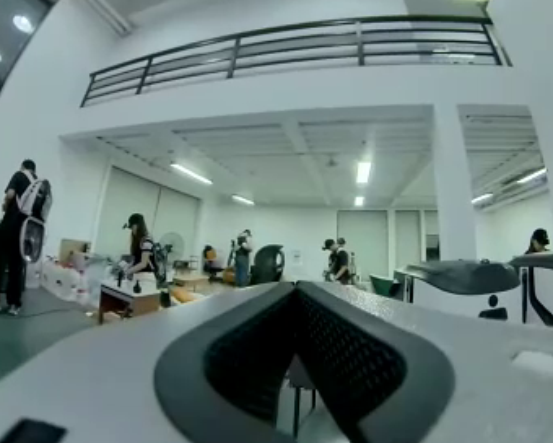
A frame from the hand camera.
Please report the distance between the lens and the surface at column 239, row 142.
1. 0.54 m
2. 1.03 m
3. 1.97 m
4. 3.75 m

4

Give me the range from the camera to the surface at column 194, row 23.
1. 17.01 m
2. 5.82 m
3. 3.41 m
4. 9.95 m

3

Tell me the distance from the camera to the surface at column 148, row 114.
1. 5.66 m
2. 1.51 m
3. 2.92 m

3

